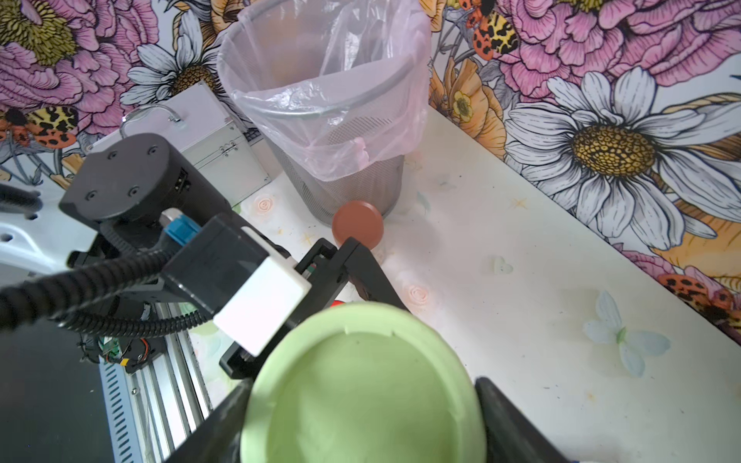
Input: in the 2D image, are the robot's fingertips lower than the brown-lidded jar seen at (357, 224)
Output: Yes.
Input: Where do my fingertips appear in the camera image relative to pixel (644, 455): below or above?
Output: In the camera image, the fingertips are above pixel (644, 455).
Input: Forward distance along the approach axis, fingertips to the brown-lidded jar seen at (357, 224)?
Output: Roughly 314 mm.
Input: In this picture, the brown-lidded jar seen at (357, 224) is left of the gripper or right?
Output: Left, I think.
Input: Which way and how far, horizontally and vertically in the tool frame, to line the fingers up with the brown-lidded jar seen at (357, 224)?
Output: Shift 14 mm left and 71 mm down.
